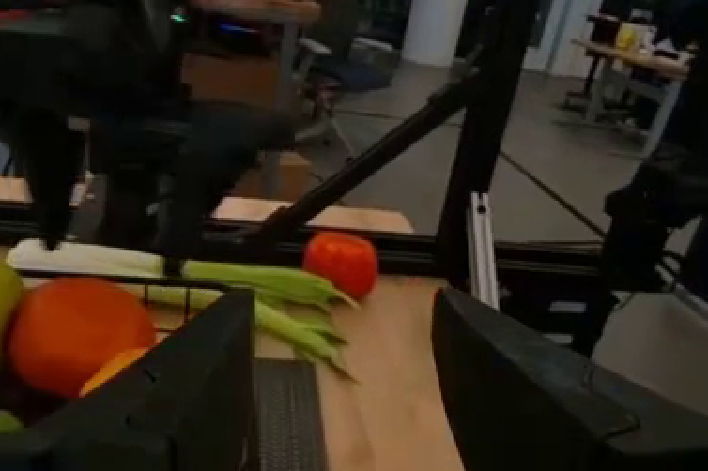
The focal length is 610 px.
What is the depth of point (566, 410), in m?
0.065
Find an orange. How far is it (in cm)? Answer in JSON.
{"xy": [70, 333], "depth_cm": 30.5}
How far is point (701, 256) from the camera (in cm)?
265.0
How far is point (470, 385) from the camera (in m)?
0.089
